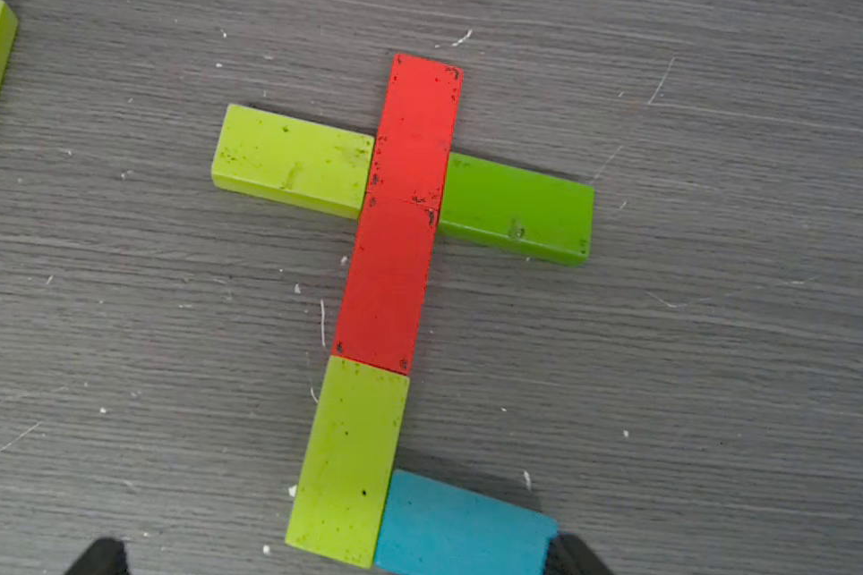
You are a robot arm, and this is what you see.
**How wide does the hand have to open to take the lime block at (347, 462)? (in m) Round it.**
0.03 metres

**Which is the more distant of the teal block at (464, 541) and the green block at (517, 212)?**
the green block

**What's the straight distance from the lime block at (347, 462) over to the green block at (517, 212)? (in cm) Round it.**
11 centimetres

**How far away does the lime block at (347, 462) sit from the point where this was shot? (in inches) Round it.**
8 inches

